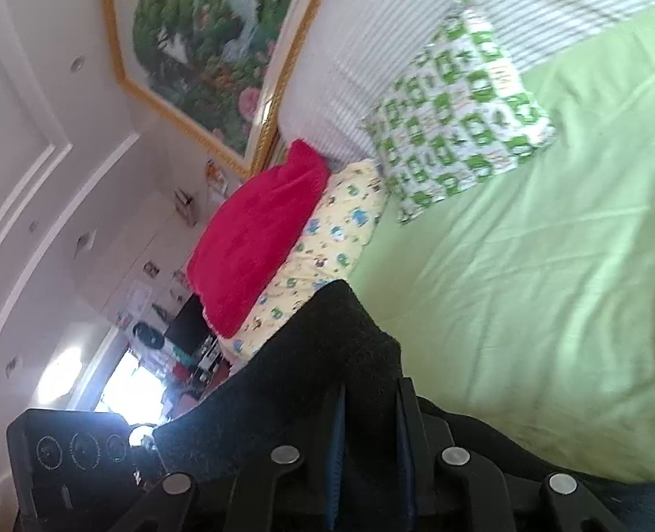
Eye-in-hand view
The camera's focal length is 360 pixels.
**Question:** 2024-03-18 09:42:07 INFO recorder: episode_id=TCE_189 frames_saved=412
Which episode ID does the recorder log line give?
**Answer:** TCE_189

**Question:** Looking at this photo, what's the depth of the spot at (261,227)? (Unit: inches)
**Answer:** 28.5 inches

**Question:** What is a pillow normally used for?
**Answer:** A pillow is normally used to support the head while resting or sleeping.

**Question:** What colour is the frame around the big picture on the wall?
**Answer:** The picture frame is gold.

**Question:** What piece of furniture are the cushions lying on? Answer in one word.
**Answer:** Bed

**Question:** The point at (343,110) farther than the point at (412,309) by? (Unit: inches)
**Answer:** 8.9 inches

